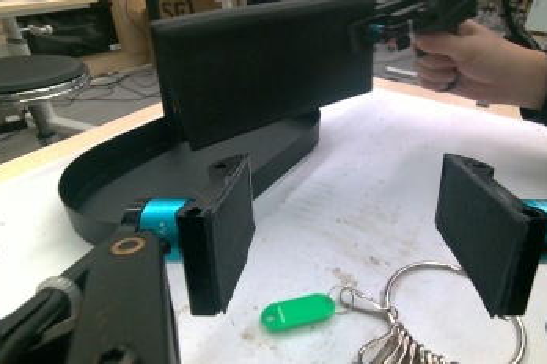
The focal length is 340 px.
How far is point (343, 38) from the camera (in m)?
0.304
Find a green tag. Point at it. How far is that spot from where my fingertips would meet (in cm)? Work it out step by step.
Where the fingertips would meet: pixel (345, 198), depth: about 11.4 cm
Green tag: pixel (291, 313), depth: about 21.6 cm
Forward = object depth - fingertip depth = 21.6 - 11.4 = 10.2 cm
Right of the fingertips: about -2.5 cm
Down from the fingertips: about 8.0 cm
Straight-line distance = sqrt(forward^2 + right^2 + down^2) = sqrt(10.2^2 + (-2.5)^2 + 8.0^2) = 13.2 cm
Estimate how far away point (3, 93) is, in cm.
82.8
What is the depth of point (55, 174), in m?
0.333
